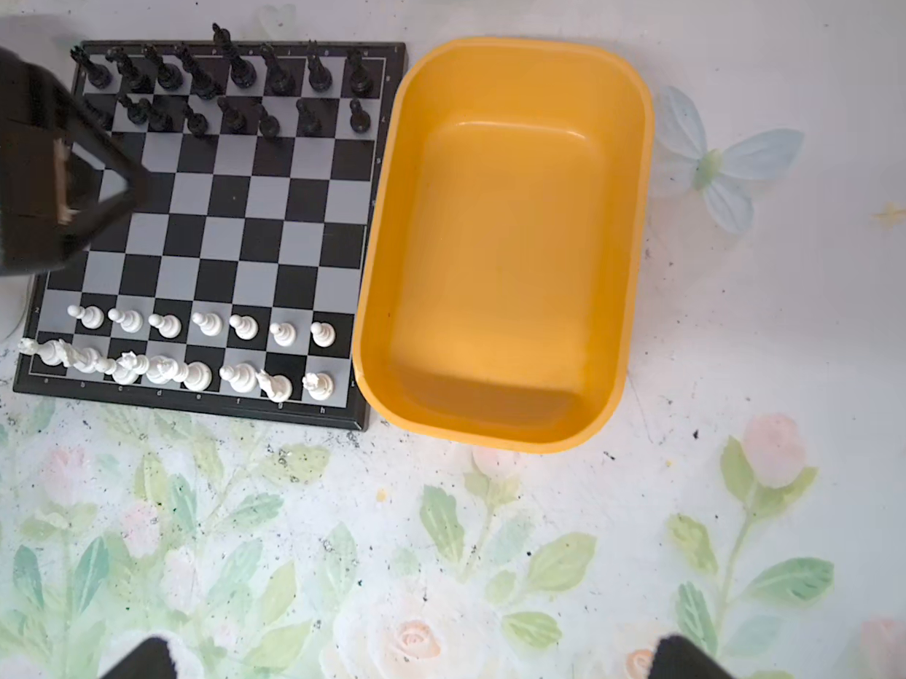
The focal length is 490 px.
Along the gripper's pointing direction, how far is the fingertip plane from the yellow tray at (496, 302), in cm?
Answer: The approach depth from the fingertips to the yellow tray at (496, 302) is about 28.5 cm.
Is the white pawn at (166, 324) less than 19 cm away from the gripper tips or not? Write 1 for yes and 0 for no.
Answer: 0
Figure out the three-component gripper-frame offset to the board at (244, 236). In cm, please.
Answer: The end effector reaches the board at (244, 236) with its fingertips after moving 12.5 cm to the left, 1.2 cm up and 32.4 cm forward.
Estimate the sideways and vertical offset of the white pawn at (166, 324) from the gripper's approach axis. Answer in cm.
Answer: To line the gripper up with the white pawn at (166, 324) in its own frame, it should move 17.9 cm to the left and 4.1 cm down.
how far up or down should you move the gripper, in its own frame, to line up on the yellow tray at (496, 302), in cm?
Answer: For the arm to point straight at the yellow tray at (496, 302), its up/down shift in the gripper's own frame is 2.6 cm down.
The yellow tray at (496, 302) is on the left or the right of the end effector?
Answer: In this image, the yellow tray at (496, 302) sits on the gripper's right.
